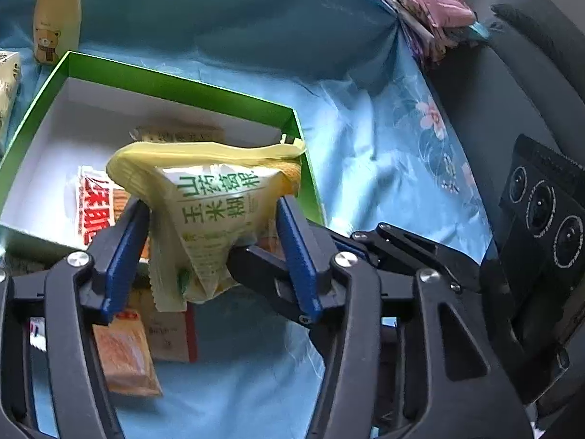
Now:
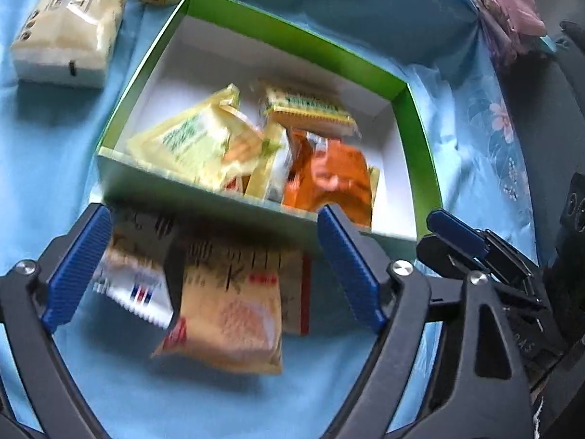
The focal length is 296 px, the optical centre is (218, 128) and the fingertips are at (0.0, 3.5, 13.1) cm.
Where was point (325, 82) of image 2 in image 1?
[205, 121]
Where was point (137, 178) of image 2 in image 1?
[19, 235]
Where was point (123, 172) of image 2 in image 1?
[8, 230]
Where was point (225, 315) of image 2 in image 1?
[99, 345]
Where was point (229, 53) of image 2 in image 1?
[113, 106]
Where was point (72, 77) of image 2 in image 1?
out of view
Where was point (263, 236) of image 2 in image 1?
[124, 277]
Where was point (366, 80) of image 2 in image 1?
[247, 113]
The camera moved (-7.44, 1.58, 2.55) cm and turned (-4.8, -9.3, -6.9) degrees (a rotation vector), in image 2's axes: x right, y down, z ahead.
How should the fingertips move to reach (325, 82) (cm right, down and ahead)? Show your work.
Same point in image 1: (205, 121)
Lens distortion: too large to triangulate
Estimated depth ≈ 31.7 cm
Right of the camera ≈ 12.1 cm
Down from the camera ≈ -5.2 cm
Offset = (right, down, depth) - fingertips = (12.1, -5.2, 31.7) - (0.0, 3.5, 13.1) = (12.1, -8.7, 18.6) cm
Between the fingers? no
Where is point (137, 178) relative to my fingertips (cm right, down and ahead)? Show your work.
Same point in image 1: (19, 235)
Lens distortion: too large to triangulate
Estimated depth ≈ 15.4 cm
Right of the camera = (x - centre x) · depth / focal length = (137 - 218) · 15.4 / 296 = -4.2 cm
Down from the camera = (y - centre y) · depth / focal length = (178 - 128) · 15.4 / 296 = 2.6 cm
Offset = (right, down, depth) - fingertips = (-4.2, 2.6, 15.4) - (0.0, 3.5, 13.1) = (-4.2, -0.9, 2.3) cm
Between the fingers? no
